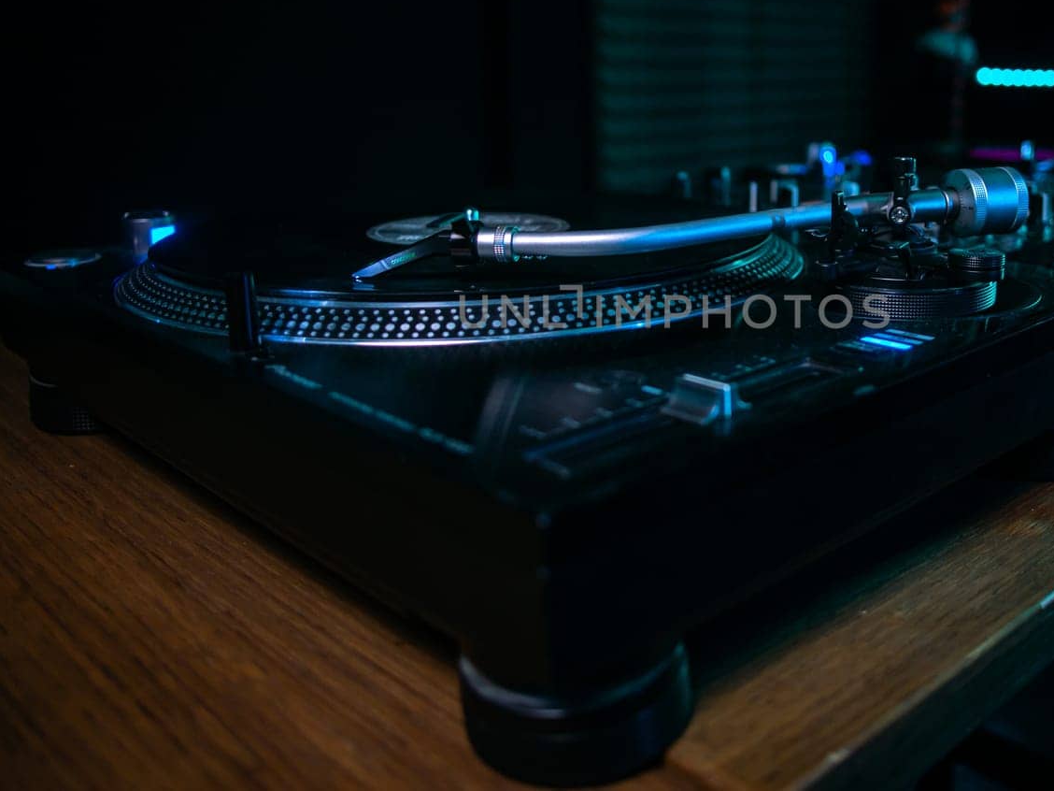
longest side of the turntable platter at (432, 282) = 33cm.
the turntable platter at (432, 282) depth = 64cm.
